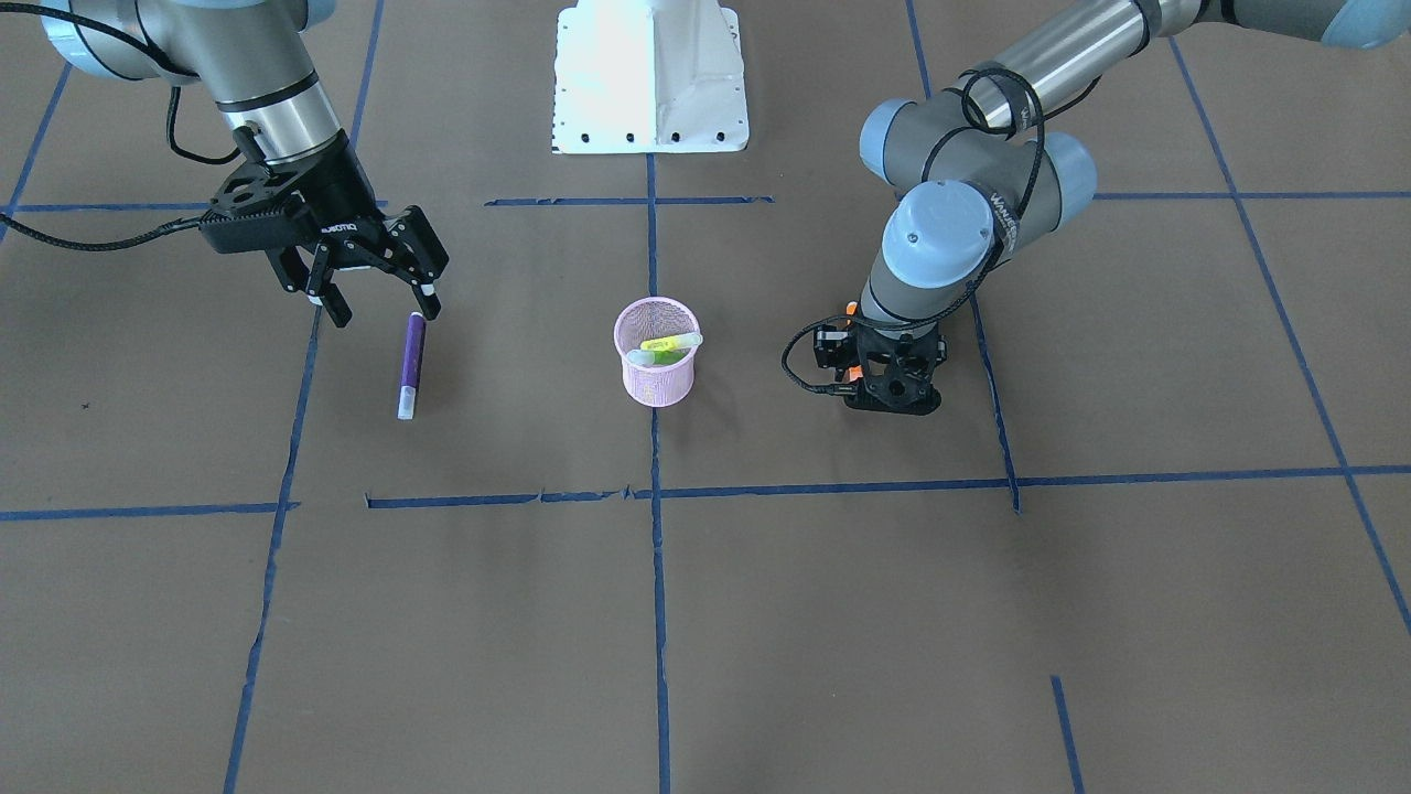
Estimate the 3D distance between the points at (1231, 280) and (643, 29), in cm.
81.1
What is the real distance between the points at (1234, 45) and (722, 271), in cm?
90.1
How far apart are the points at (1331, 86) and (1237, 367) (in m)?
0.558
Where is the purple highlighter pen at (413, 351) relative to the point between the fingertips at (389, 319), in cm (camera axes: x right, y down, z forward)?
-4.2, 1.9, 16.6
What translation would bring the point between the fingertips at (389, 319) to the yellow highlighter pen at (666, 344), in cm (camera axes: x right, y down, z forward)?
25.3, 1.5, 12.1
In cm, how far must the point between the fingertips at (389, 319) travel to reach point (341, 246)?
8.6
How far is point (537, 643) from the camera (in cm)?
76.6
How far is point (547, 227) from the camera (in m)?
0.969
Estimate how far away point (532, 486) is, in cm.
83.7
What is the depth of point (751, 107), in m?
1.057
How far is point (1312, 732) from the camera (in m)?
0.763
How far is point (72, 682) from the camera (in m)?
0.733
